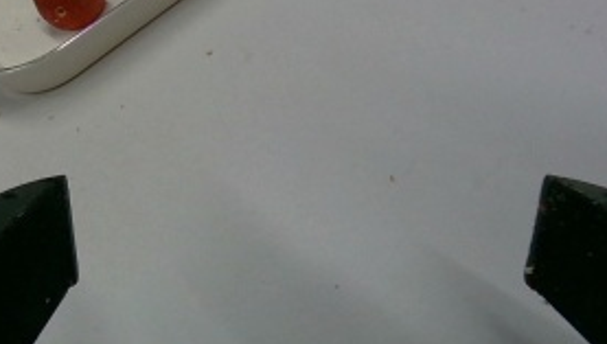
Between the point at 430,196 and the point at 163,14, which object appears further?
the point at 163,14

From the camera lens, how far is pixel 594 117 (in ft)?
0.483

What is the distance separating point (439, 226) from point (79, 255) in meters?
0.103

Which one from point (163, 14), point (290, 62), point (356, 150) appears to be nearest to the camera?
point (356, 150)

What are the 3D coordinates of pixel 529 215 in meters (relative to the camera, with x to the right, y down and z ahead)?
(0.058, 0.011, 0.131)

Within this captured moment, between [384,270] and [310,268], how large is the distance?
1.9cm

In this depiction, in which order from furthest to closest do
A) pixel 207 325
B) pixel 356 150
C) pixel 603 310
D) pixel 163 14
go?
pixel 163 14, pixel 356 150, pixel 207 325, pixel 603 310

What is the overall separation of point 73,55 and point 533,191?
16.5cm

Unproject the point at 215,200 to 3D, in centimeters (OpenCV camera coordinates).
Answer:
(-2.7, 0.9, 14.4)

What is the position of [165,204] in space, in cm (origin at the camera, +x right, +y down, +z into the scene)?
(-4.3, 1.0, 14.5)

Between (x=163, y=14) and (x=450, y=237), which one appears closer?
(x=450, y=237)

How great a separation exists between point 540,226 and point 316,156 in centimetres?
7.2

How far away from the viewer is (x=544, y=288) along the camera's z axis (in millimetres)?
91

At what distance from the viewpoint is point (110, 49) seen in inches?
7.58

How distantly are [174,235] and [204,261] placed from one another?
14mm

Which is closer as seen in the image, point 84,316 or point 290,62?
point 84,316

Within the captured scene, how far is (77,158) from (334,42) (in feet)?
0.338

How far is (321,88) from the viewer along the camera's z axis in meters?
0.166

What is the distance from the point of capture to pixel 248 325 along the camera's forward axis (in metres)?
0.120

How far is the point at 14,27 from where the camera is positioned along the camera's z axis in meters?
0.211

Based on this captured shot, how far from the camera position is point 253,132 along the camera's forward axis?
0.519 feet

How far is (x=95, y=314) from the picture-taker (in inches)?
4.95

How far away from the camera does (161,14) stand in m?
0.205
